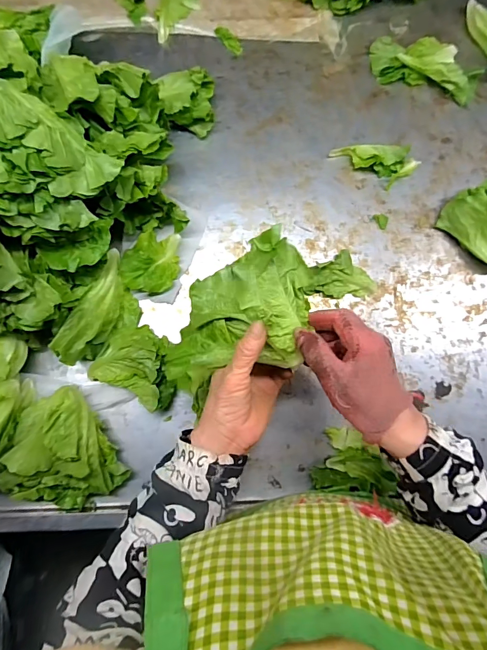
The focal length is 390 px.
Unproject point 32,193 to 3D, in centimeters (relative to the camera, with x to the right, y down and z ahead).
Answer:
(-20.3, -12.7, 37.7)

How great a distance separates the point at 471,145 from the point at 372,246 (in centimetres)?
22.5

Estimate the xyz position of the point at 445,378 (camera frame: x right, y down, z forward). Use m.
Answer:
(0.273, 0.072, 0.527)

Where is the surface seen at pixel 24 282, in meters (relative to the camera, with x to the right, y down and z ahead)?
(-0.234, -0.045, 0.417)

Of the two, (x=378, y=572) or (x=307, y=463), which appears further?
(x=307, y=463)

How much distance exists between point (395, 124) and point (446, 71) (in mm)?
97

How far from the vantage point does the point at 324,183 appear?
55.9cm

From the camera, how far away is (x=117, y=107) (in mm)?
461

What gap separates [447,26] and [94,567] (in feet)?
2.819

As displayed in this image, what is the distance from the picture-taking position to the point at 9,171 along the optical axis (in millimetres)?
356

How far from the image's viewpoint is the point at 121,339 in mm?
493

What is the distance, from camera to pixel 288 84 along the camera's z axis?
1.903ft

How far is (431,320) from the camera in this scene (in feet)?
1.768

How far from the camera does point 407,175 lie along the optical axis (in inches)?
21.96

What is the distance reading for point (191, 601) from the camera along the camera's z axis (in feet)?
0.767

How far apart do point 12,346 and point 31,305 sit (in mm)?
72

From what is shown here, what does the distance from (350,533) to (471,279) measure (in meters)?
0.435

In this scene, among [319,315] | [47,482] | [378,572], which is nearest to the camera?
[378,572]

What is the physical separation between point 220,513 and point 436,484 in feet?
0.649

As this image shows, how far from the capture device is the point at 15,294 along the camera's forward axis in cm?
41.8

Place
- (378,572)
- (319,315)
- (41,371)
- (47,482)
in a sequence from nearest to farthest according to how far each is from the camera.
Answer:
1. (378,572)
2. (319,315)
3. (47,482)
4. (41,371)

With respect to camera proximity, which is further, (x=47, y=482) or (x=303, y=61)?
(x=303, y=61)

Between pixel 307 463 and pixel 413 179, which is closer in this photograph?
pixel 307 463
